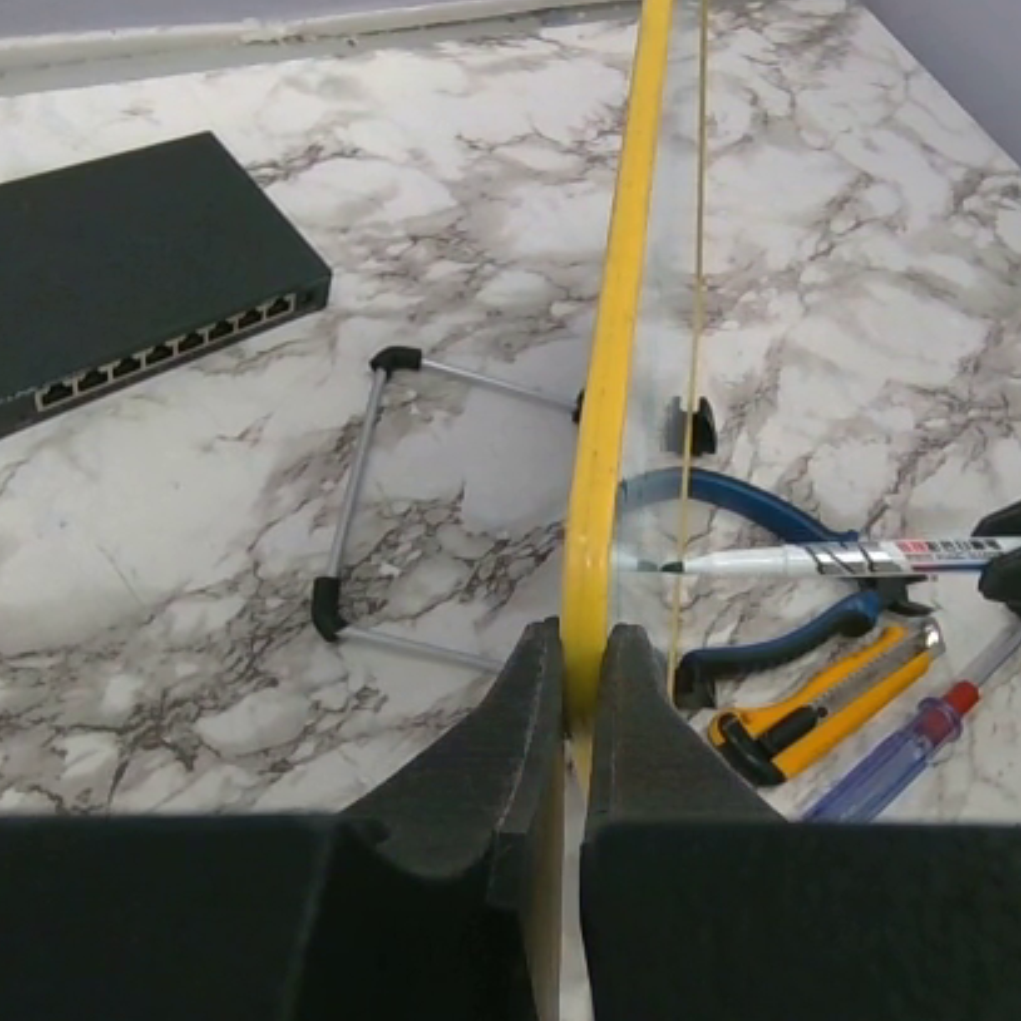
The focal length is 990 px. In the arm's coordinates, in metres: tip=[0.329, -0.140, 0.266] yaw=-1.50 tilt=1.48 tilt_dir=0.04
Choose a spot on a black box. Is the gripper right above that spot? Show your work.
Black box: pixel (56, 287)
Going straight down, the gripper lands at: (591, 648)
Offset right in the picture ~ -0.170 m
Offset up in the picture ~ 0.240 m
Picture right, in the arm's axes = (cos(yaw), sin(yaw)) = (cos(-1.50), sin(-1.50)) = (0.071, -0.997)
Picture up, in the arm's axes = (-sin(yaw), cos(yaw)) = (0.997, 0.071)
Move = offset right * picture right + offset up * picture up = -0.170 * (0.071, -0.997) + 0.240 * (0.997, 0.071) = (0.227, 0.187) m
New position = tip + move = (0.329, -0.140) + (0.227, 0.187) = (0.556, 0.047) m
Length of the move = sqrt(0.227**2 + 0.187**2) = 0.294 m
Lined up (within 0.02 m)? 0.294 >= 0.02, so no
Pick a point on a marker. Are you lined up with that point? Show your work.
Marker: pixel (919, 555)
Going straight down, the gripper lands at: (591, 648)
Offset right in the picture ~ 0.115 m
Offset up in the picture ~ 0.081 m
Picture right, in the arm's axes = (cos(yaw), sin(yaw)) = (cos(-1.50), sin(-1.50)) = (0.071, -0.997)
Picture up, in the arm's axes = (-sin(yaw), cos(yaw)) = (0.997, 0.071)
Move = offset right * picture right + offset up * picture up = 0.115 * (0.071, -0.997) + 0.081 * (0.997, 0.071) = (0.089, -0.109) m
New position = tip + move = (0.329, -0.140) + (0.089, -0.109) = (0.418, -0.249) m
Length of the move = sqrt(0.089**2 + (-0.109)**2) = 0.141 m
Lined up (within 0.02 m)? 0.141 >= 0.02, so no
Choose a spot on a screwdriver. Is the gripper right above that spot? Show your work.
Screwdriver: pixel (896, 761)
Going straight down, the gripper lands at: (591, 648)
Offset right in the picture ~ 0.217 m
Offset up in the picture ~ 0.095 m (measured in the arm's xy plane; from this camera angle, the point appears below the landing spot)
Picture right, in the arm's axes = (cos(yaw), sin(yaw)) = (cos(-1.50), sin(-1.50)) = (0.071, -0.997)
Picture up, in the arm's axes = (-sin(yaw), cos(yaw)) = (0.997, 0.071)
Move = offset right * picture right + offset up * picture up = 0.217 * (0.071, -0.997) + 0.095 * (0.997, 0.071) = (0.110, -0.210) m
New position = tip + move = (0.329, -0.140) + (0.110, -0.210) = (0.439, -0.350) m
Length of the move = sqrt(0.110**2 + (-0.210)**2) = 0.237 m
Lined up (within 0.02 m)? 0.237 >= 0.02, so no
